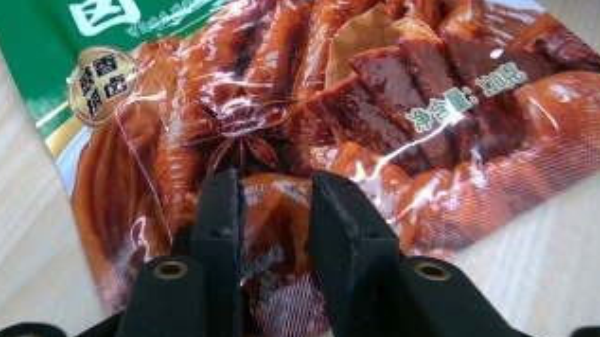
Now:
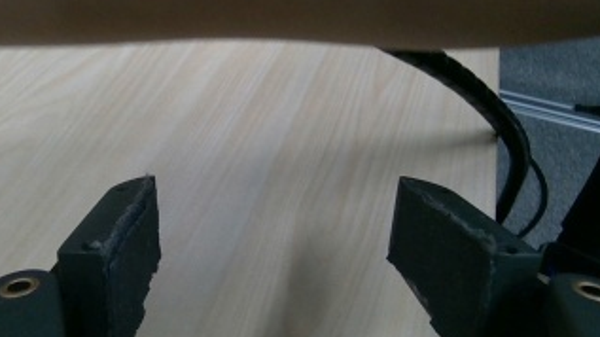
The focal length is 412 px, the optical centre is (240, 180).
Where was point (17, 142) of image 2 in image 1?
out of view
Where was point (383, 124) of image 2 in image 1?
out of view
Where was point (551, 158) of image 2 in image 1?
out of view
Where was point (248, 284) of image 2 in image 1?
out of view
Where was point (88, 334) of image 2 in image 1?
on the gripper
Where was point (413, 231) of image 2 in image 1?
on the gripper
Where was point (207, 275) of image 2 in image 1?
out of view
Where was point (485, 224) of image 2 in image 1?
on the gripper
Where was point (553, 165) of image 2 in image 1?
out of view
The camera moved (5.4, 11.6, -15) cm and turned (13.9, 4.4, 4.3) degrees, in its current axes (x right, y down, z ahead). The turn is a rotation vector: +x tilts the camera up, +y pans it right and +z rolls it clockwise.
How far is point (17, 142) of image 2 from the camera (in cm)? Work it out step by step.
Match in image 1: out of view, so can't triangulate
Depth ≈ 22.0 cm
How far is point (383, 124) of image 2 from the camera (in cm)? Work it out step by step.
Match in image 1: out of view, so can't triangulate
Depth ≈ 22.7 cm
